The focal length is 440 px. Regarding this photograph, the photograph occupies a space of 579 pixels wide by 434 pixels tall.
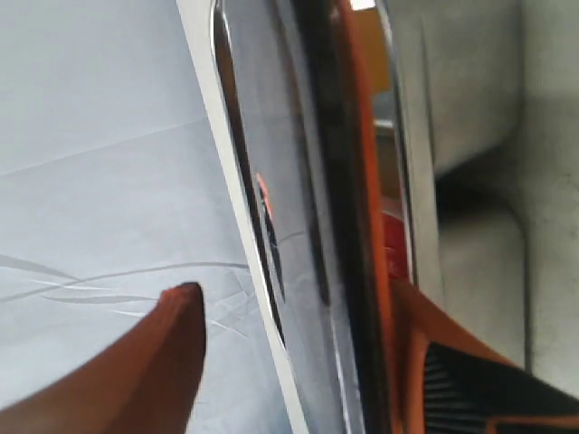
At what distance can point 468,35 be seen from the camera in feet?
0.44

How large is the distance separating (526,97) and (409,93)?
53 millimetres

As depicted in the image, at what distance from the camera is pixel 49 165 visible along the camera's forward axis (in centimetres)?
49.7

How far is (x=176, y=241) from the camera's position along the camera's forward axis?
565 millimetres

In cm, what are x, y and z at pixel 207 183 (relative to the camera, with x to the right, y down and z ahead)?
(-10.3, -1.7, 57.1)

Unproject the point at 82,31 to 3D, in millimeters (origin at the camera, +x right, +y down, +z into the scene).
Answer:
(-223, -180, 490)

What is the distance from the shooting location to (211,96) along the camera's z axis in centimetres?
47.5

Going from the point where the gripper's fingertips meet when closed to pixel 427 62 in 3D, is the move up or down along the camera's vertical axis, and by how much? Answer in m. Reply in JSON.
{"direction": "up", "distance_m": 0.069}

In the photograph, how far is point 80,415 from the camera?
0.06 m

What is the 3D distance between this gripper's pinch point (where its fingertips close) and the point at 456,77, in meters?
0.08

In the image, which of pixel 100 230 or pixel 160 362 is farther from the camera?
pixel 100 230

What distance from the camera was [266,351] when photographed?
0.63m

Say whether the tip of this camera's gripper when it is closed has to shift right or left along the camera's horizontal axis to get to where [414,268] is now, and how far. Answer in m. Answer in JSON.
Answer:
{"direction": "right", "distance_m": 0.034}

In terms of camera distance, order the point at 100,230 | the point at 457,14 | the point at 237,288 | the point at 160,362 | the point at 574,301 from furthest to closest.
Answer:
the point at 237,288 → the point at 100,230 → the point at 574,301 → the point at 457,14 → the point at 160,362

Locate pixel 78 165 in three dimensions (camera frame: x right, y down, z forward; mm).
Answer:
(-237, -35, 508)

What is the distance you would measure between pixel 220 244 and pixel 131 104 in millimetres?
205

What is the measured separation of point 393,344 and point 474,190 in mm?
96

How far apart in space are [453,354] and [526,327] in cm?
11.0

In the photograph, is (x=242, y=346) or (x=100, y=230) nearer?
(x=100, y=230)

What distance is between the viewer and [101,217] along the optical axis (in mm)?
525

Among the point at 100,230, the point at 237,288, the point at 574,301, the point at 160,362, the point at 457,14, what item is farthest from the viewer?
the point at 237,288

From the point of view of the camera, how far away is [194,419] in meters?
0.60

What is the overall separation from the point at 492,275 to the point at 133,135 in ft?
1.52

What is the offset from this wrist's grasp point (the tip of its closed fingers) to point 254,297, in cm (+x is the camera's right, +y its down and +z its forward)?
(-4.8, 10.7, 49.5)

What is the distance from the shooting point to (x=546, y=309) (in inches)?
6.48

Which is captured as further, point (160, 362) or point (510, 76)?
point (510, 76)
